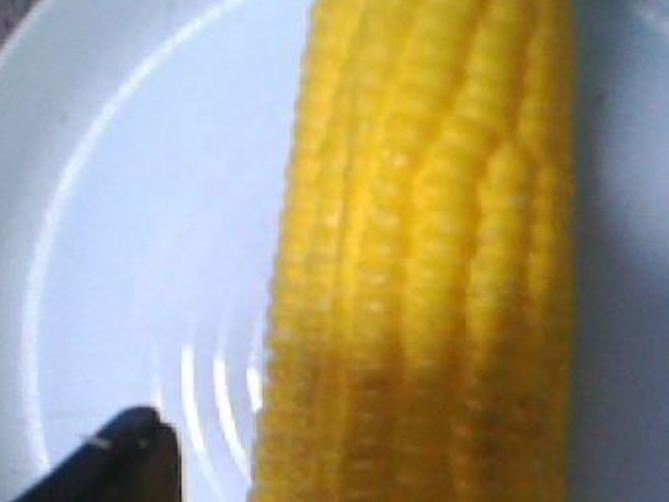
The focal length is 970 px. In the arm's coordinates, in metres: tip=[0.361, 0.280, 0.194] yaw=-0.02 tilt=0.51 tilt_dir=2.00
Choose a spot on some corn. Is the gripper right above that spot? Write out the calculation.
Corn: pixel (409, 493)
Where the gripper would land: (471, 457)
Gap right in the image ≈ -0.007 m
Gap up in the image ≈ -0.004 m
Image right, in the arm's axes = (cos(yaw), sin(yaw)) = (cos(-0.02), sin(-0.02)) = (1.000, -0.020)
Image up, in the arm's axes = (-sin(yaw), cos(yaw)) = (0.020, 1.000)
Move = gap right × image right + gap up × image up = -0.007 × (1.000, -0.020) + (-0.004) × (0.020, 1.000) = (-0.007, -0.004) m
Goal = tip + move = (0.361, 0.280) + (-0.007, -0.004) = (0.354, 0.276) m
Distance to move = √((-0.007)² + (-0.004)²) = 0.008 m
Lined up (within 0.02 m)? 0.008 < 0.02, so yes
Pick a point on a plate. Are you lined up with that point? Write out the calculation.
Plate: pixel (93, 248)
Where the gripper would land: (471, 457)
Gap right in the image ≈ -0.084 m
Gap up in the image ≈ 0.032 m
Image right, in the arm's axes = (cos(yaw), sin(yaw)) = (cos(-0.02), sin(-0.02)) = (1.000, -0.020)
Image up, in the arm's axes = (-sin(yaw), cos(yaw)) = (0.020, 1.000)
Move = gap right × image right + gap up × image up = -0.084 × (1.000, -0.020) + 0.032 × (0.020, 1.000) = (-0.083, 0.034) m
Goal = tip + move = (0.361, 0.280) + (-0.083, 0.034) = (0.278, 0.314) m
Distance to move = √((-0.083)² + 0.034²) = 0.090 m
Lined up (within 0.02 m)? 0.090 ≥ 0.02, so no
